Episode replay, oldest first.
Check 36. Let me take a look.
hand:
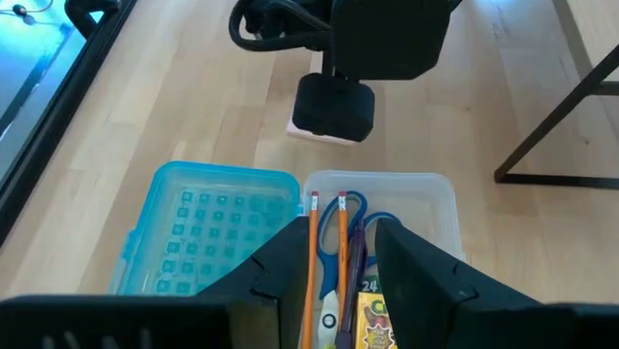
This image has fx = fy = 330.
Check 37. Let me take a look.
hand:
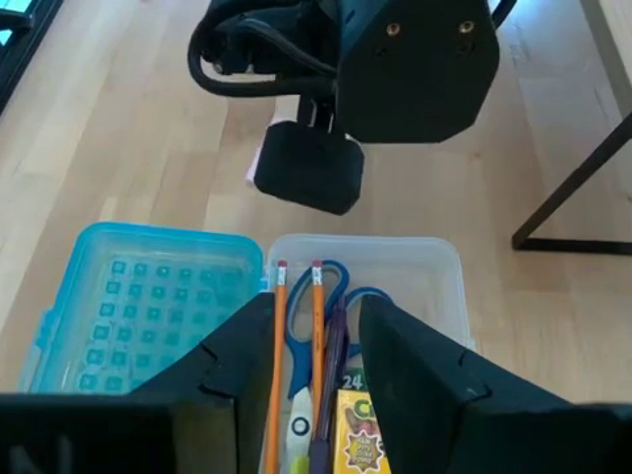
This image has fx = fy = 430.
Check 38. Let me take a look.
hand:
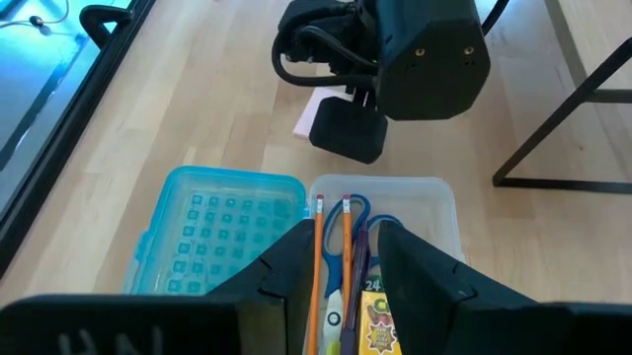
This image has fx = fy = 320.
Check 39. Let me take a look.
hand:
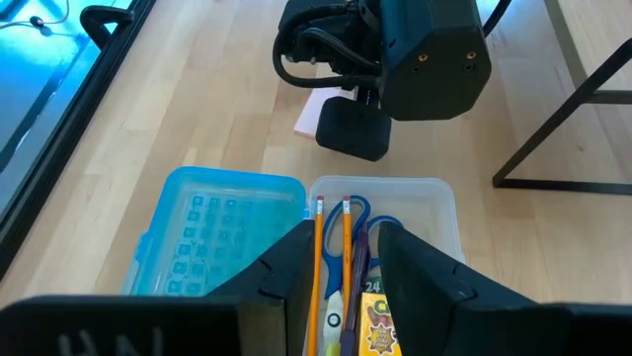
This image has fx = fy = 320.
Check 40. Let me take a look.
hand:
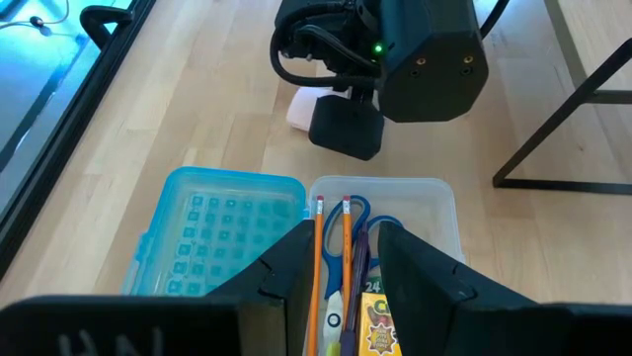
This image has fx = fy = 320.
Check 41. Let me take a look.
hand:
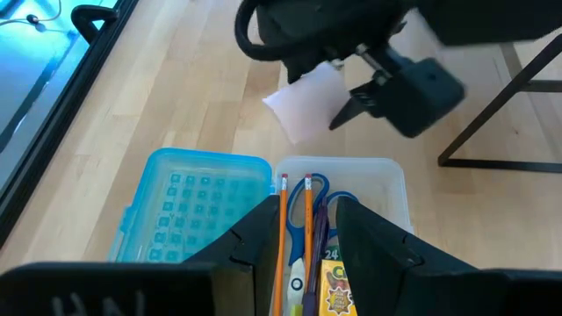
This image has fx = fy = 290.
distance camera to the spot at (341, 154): 34.7 centimeters.
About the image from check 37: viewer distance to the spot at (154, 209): 36.0 centimeters.
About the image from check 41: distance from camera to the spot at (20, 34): 194.5 centimeters.
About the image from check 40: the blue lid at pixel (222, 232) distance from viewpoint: 31.4 centimeters.
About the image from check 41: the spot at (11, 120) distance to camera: 155.1 centimeters.
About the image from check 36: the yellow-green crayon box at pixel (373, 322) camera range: 24.3 centimeters.
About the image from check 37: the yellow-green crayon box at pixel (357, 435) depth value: 24.4 centimeters.
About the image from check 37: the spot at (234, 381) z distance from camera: 6.2 centimeters.
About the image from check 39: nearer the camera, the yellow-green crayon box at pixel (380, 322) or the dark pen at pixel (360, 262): The yellow-green crayon box.
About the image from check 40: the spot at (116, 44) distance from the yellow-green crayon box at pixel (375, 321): 51.4 centimeters.
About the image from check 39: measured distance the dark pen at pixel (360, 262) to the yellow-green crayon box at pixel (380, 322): 5.6 centimeters.
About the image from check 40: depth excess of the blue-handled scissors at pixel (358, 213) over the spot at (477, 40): 16.1 centimeters.
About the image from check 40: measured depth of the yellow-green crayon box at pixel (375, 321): 24.4 centimeters.
